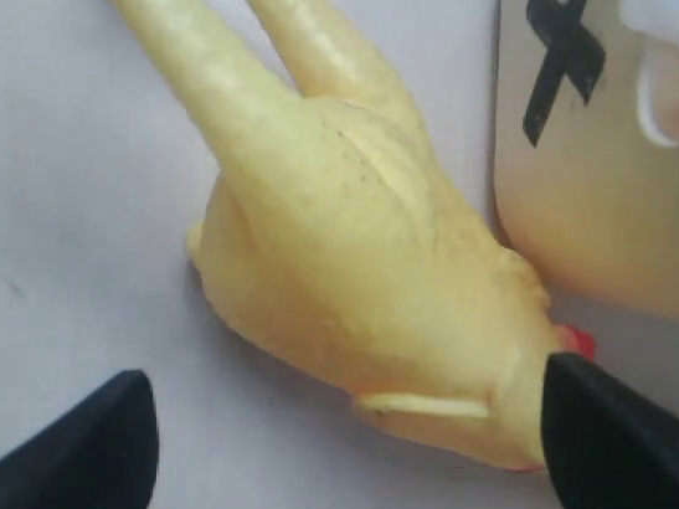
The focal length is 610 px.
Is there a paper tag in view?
No
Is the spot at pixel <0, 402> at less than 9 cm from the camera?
No
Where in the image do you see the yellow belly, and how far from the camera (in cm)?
<358, 282>, 13.9 cm
